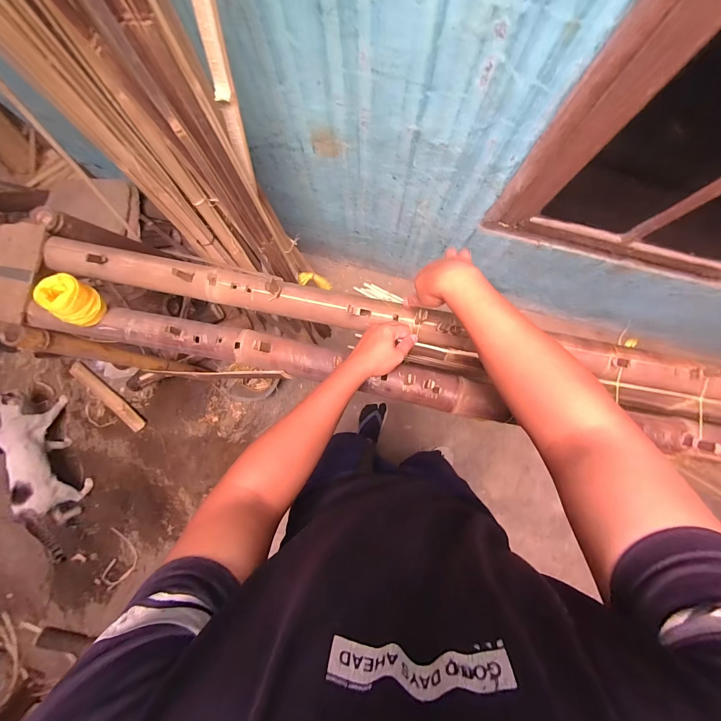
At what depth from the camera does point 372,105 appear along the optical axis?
59.9 cm

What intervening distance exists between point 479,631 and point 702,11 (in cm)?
66.6

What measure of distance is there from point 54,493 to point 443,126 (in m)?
1.75

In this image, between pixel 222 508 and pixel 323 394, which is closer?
pixel 222 508

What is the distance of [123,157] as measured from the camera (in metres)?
0.61

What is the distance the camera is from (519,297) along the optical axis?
1342mm

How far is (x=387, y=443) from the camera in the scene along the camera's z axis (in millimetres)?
1476

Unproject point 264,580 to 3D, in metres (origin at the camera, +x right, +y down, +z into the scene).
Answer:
(-0.078, 0.179, 0.263)

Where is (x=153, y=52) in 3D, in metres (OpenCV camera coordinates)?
(-0.254, -0.377, 0.395)

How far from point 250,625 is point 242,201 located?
67.1 centimetres

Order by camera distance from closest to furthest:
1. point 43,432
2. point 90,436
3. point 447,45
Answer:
point 447,45, point 43,432, point 90,436

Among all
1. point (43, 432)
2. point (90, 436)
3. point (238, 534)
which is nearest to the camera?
point (238, 534)

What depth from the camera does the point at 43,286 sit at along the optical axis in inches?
22.25

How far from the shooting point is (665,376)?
22.41 inches

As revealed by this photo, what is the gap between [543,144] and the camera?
585mm

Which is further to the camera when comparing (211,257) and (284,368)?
(211,257)

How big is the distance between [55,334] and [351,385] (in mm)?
699

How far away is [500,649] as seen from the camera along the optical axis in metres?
0.19

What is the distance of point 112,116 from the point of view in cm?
55.2

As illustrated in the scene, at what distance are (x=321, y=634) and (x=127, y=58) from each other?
621mm

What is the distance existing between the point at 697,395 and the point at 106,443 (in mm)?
1996

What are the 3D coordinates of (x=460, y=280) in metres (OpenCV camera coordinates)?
(0.131, -0.105, 0.424)

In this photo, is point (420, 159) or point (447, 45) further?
point (420, 159)
